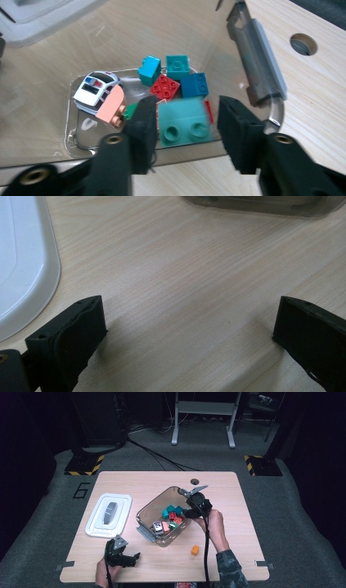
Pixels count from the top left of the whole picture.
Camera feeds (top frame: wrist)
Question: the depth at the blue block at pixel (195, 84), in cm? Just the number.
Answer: 23.7

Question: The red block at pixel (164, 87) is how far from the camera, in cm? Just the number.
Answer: 24.3

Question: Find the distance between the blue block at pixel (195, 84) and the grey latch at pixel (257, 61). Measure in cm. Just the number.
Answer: 10.3

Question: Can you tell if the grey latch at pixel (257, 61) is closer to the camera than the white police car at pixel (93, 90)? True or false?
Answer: True

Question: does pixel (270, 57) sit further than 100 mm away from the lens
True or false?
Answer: True

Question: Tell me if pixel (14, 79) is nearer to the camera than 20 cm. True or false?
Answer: False

